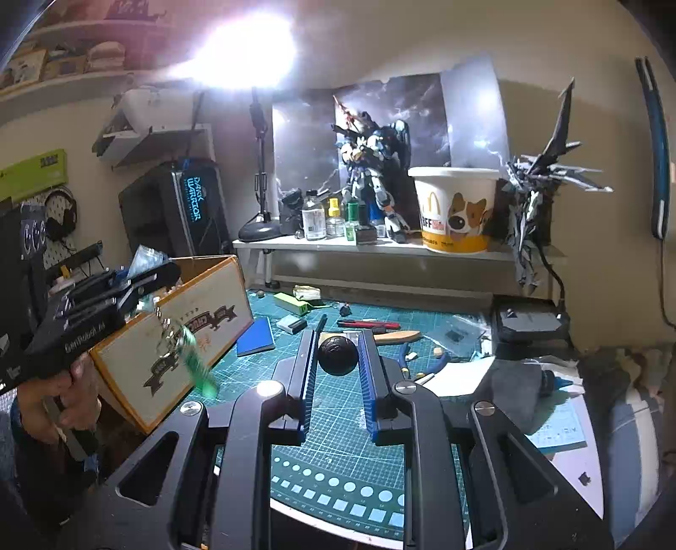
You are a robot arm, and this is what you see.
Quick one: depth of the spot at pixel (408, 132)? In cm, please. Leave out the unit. 45.2
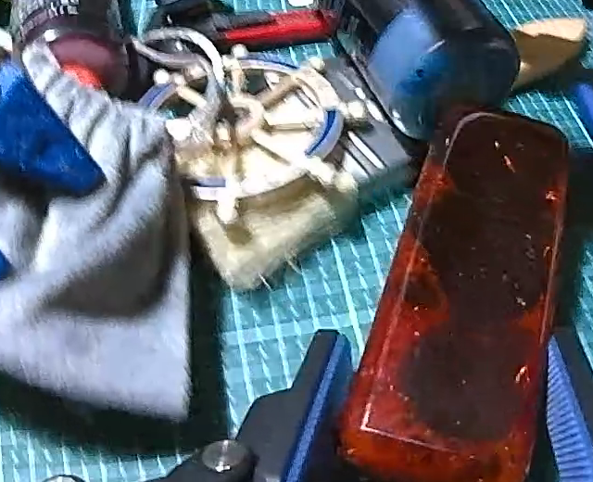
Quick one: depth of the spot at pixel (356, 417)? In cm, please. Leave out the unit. 10.1
